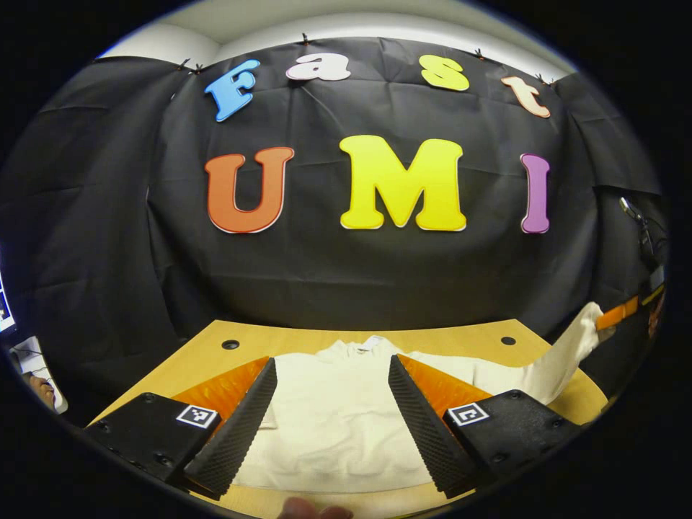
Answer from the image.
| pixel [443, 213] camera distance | 57 centimetres. |
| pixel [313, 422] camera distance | 27 centimetres. |
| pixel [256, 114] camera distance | 58 centimetres. |
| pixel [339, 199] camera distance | 59 centimetres. |
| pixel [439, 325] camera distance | 66 centimetres. |
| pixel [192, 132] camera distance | 57 centimetres. |
